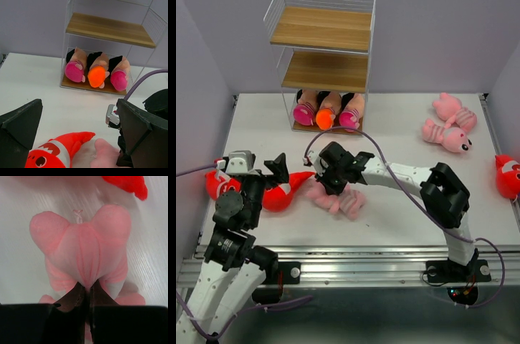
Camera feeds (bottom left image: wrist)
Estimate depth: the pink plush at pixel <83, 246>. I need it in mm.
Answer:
The pink plush at pixel <83, 246> sits about 114 mm away.
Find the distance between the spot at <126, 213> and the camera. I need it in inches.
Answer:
I'd estimate 4.5 in.
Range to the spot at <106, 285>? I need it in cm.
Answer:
Looks like 13.3 cm.
